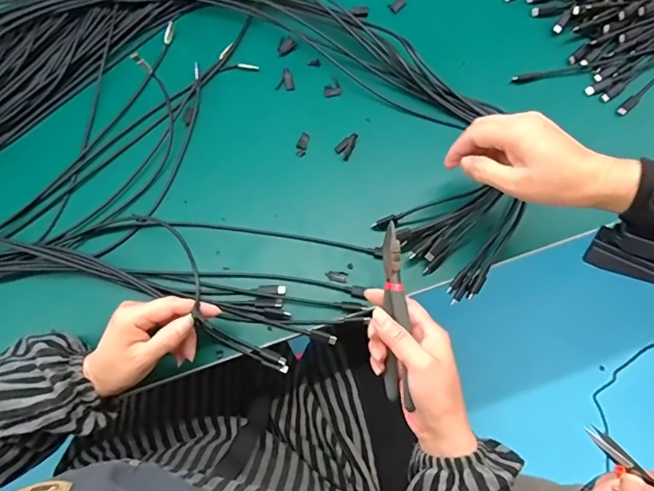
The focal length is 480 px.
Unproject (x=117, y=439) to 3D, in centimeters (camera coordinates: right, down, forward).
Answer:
(-25.9, 23.9, 59.0)

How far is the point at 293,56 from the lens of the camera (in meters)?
0.569

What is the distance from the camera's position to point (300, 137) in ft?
1.766

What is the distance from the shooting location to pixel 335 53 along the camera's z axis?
0.550 meters

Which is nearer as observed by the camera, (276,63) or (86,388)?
(86,388)

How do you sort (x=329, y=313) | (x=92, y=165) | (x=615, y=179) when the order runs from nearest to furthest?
(x=615, y=179), (x=329, y=313), (x=92, y=165)

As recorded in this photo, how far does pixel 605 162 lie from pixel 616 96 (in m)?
0.232

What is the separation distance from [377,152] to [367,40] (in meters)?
0.129

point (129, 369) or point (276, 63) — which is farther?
point (276, 63)

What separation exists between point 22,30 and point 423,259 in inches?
20.41

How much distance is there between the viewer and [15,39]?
540 mm

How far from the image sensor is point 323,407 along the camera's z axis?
0.591 metres

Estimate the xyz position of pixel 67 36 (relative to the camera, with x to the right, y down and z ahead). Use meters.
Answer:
(-0.302, -0.243, 0.555)

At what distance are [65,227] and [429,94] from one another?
1.389ft

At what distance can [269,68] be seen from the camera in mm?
563

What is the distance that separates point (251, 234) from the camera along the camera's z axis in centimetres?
51.4

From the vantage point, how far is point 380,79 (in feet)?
1.791

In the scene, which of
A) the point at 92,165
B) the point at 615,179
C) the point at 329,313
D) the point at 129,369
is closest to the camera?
the point at 615,179

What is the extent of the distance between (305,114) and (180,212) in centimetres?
17.9

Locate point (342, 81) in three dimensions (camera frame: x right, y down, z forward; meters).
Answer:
(0.018, -0.191, 0.557)

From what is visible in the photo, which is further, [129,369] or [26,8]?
[26,8]

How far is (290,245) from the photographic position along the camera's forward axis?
506mm

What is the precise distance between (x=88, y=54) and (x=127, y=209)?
20.1 cm
